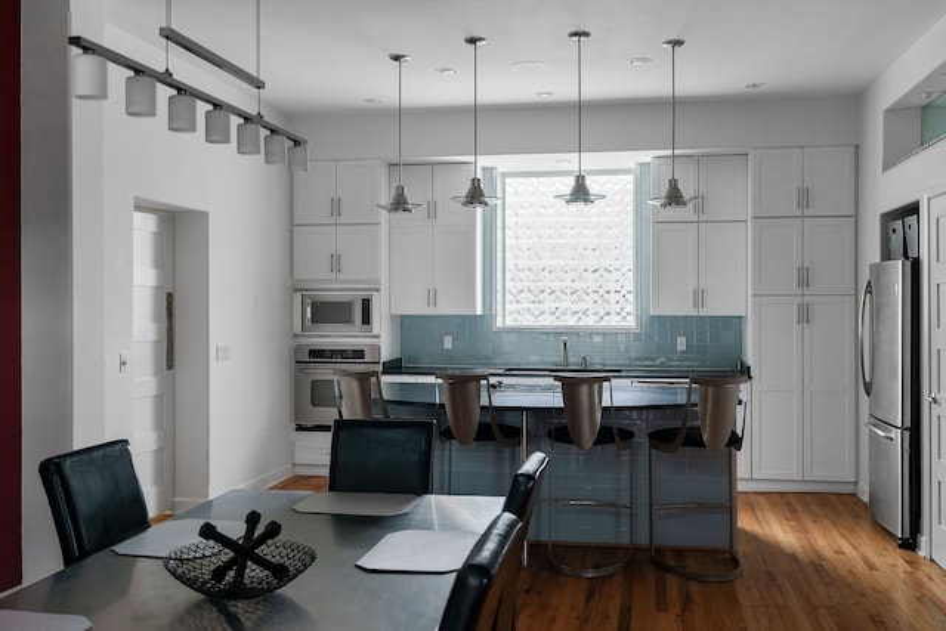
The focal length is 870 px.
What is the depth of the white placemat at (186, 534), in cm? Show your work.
Edge pixels: (116, 553), (239, 520)
Real size ≈ 36.2 cm
Apparent size = √((239 − 116)² + (553 − 520)²) = 127 px
Depth = focal length × real size / apparent size = 870 × 36.2 / 127 = 248.0 cm
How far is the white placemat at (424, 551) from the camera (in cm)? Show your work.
Edge pixels: (355, 565), (478, 536)
Real size ≈ 33.4 cm
Apparent size = √((478 − 355)² + (565 − 536)²) = 126 px
Depth = focal length × real size / apparent size = 870 × 33.4 / 126 = 230.6 cm
